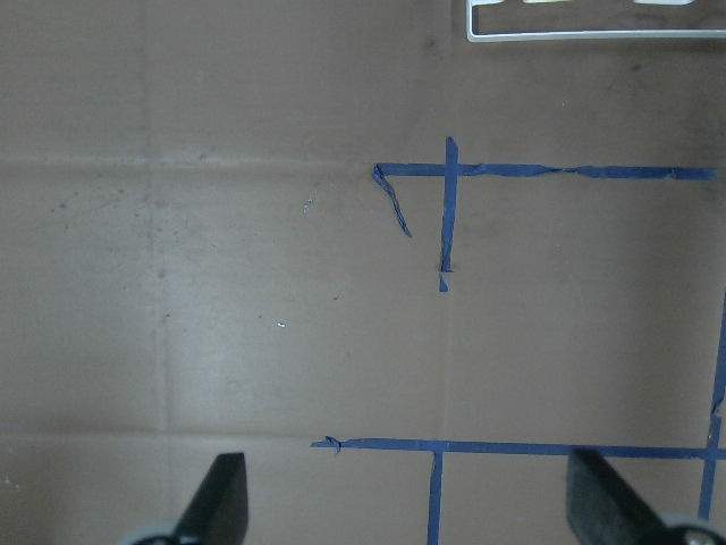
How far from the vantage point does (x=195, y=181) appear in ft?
1.450

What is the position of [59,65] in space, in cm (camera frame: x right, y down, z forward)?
(-25.6, -16.9, 43.2)

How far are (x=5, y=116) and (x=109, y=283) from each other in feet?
0.537

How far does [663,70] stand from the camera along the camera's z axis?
0.417 metres

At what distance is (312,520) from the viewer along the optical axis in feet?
1.587

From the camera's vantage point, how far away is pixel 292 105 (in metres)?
0.431

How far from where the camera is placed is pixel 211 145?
43.8 cm

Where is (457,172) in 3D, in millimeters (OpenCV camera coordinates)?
(73, -80, 434)

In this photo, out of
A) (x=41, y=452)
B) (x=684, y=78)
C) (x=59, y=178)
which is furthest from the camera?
(x=41, y=452)

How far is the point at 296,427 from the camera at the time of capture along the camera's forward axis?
47.1 cm

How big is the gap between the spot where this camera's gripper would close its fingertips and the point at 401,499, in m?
0.352

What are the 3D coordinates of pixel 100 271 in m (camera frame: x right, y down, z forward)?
(-0.234, 0.002, 0.456)

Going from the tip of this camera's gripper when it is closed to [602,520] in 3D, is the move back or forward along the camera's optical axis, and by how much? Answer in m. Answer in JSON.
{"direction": "back", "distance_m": 0.035}

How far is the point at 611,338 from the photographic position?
17.71 inches

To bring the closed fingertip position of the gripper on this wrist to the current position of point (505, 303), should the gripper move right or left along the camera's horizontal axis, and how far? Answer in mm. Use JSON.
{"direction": "right", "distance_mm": 105}

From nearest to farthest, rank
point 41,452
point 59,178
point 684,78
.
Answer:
1. point 684,78
2. point 59,178
3. point 41,452

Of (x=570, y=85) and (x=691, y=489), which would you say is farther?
(x=691, y=489)

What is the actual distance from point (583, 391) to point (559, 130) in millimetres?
224

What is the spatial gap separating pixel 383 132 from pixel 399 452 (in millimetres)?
280

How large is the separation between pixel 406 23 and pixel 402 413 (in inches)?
12.91

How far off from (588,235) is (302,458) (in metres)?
0.317

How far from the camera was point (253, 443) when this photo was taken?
0.475 meters

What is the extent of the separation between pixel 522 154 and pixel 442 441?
0.257 metres

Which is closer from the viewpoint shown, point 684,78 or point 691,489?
point 684,78

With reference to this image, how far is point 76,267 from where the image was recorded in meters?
0.456

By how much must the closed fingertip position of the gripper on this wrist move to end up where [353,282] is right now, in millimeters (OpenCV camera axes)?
(-24, -49, 290)
